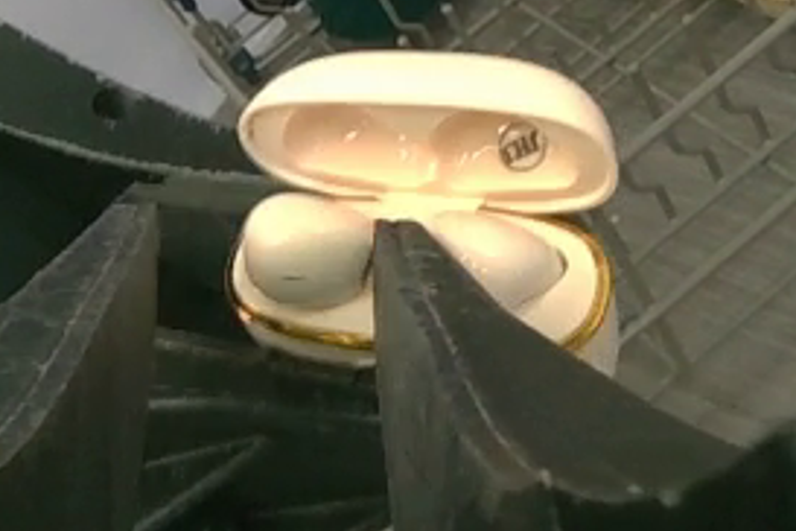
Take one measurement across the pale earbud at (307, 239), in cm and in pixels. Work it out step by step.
Real size ≈ 1.5 cm
Opposite edges: (307, 196), (307, 307)
Apparent size = 307 − 196 = 111 px
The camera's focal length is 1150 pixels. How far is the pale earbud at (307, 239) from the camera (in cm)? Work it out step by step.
Distance = focal length × real size / apparent size = 1150 × 1.5 / 111 = 15.5 cm
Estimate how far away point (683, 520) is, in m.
0.043
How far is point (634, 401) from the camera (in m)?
0.087
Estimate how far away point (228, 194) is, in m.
0.184
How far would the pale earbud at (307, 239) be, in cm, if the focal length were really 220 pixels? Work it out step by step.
Distance = focal length × real size / apparent size = 220 × 1.5 / 111 = 3.0 cm
